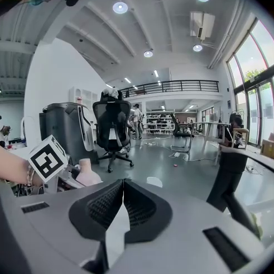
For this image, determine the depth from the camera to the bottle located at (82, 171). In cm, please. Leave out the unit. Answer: 19.0
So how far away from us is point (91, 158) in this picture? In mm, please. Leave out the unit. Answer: 1324
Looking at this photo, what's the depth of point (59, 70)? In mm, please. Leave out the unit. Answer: 1342
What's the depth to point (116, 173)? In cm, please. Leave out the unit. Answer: 113.5
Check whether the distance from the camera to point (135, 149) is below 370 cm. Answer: yes
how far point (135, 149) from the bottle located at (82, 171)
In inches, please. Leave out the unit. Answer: 84.6
